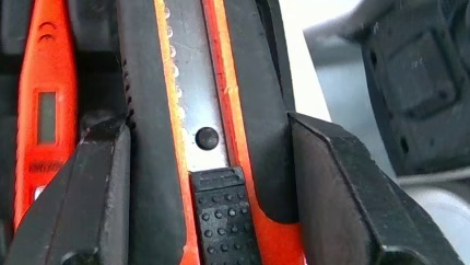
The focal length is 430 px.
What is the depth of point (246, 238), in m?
0.092
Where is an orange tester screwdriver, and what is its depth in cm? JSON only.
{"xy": [48, 72], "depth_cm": 13.3}
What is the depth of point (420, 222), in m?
0.064
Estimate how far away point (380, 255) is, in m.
0.060
